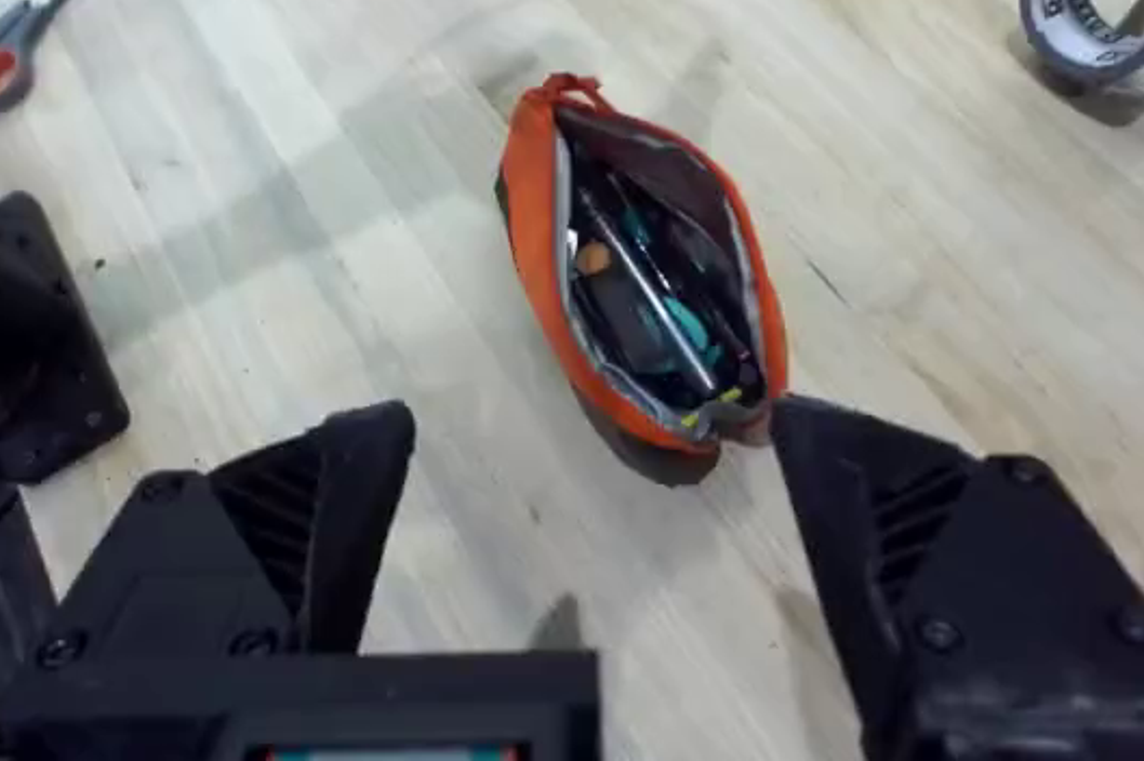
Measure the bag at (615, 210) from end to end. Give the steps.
Actual size ≈ 21.8 cm
Edge pixels: (549, 78), (729, 437)
Apparent size = sqrt((729 - 549)^2 + (437 - 78)^2) = 402 px
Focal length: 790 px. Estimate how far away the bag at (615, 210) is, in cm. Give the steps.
Distance from the camera = focal length * actual size / apparent size = 790 * 21.8 / 402 = 42.8 cm
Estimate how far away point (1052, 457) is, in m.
0.404
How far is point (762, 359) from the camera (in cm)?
36.2
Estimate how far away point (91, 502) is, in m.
0.444
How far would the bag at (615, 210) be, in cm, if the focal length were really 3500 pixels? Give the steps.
Distance from the camera = focal length * actual size / apparent size = 3500 * 21.8 / 402 = 189.8 cm
